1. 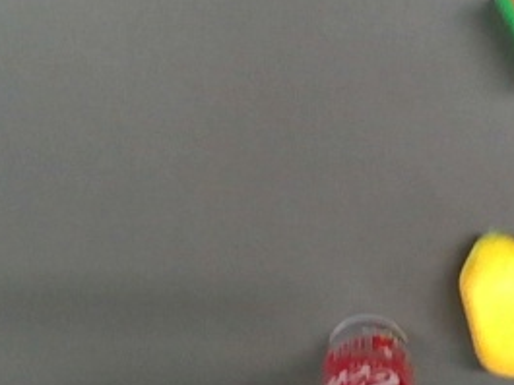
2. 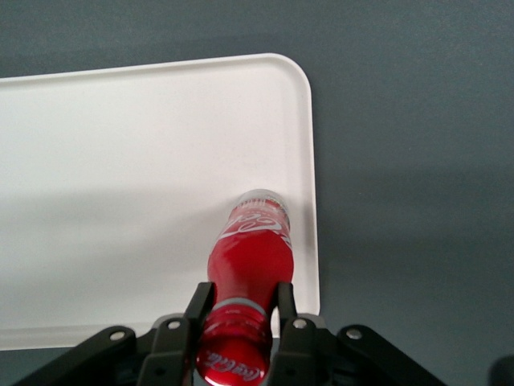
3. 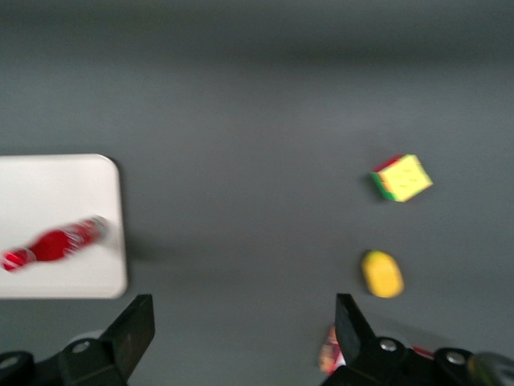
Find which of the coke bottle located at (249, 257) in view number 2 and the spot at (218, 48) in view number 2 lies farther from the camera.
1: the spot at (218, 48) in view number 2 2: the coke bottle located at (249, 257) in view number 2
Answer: 1
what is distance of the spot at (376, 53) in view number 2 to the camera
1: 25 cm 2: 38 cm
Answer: 1
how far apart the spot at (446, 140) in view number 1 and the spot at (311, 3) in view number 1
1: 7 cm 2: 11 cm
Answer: 2
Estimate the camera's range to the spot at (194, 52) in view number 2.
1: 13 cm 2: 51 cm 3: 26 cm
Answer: 3
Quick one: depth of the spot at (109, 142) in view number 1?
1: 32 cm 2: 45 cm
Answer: 2
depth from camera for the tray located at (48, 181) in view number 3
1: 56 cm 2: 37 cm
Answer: 1
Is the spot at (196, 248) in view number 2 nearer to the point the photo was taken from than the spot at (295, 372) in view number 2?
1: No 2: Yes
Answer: 1
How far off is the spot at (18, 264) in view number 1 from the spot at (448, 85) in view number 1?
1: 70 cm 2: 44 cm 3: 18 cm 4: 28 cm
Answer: 4
